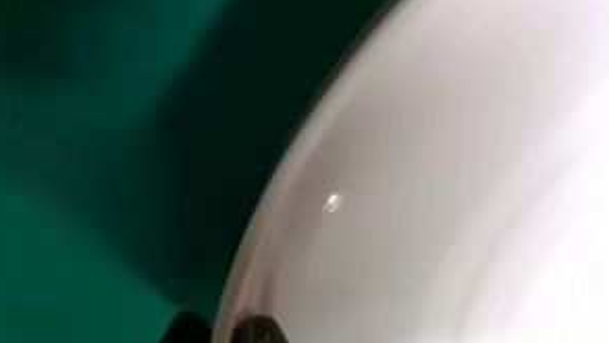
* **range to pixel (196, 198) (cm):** 9
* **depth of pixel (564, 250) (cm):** 11
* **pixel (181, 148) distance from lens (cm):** 9
